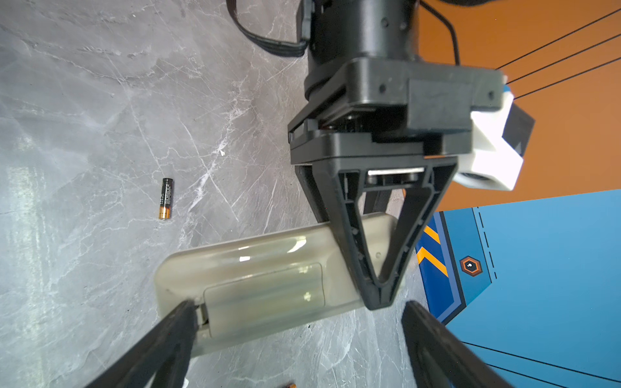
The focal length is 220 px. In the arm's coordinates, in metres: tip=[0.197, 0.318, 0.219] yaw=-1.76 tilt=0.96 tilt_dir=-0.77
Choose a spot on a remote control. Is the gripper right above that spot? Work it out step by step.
Remote control: pixel (262, 269)
Going straight down, the gripper lands at: (283, 307)
Offset right in the image ≈ -0.011 m
Offset up in the image ≈ 0.016 m
Image right, in the arm's axes = (cos(yaw), sin(yaw)) = (cos(-1.76), sin(-1.76)) = (-0.188, -0.982)
Image up, in the arm's axes = (-sin(yaw), cos(yaw)) = (0.982, -0.188)
Move = offset right × image right + offset up × image up = -0.011 × (-0.188, -0.982) + 0.016 × (0.982, -0.188) = (0.018, 0.008) m
Goal = tip + move = (0.197, 0.318) + (0.018, 0.008) = (0.215, 0.326) m
Length of the move = √(0.018² + 0.008²) = 0.01970 m
Lined up (within 0.02 m)? 0.01970 < 0.02, so yes
